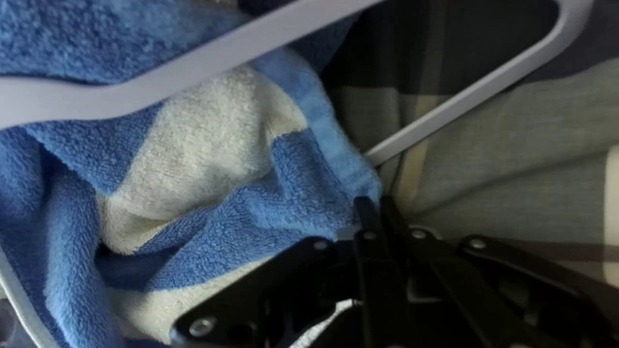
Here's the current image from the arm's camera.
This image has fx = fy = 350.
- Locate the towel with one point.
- [217, 193]
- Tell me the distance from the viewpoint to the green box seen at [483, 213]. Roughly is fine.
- I can't answer that: there isn't a green box in the photo.
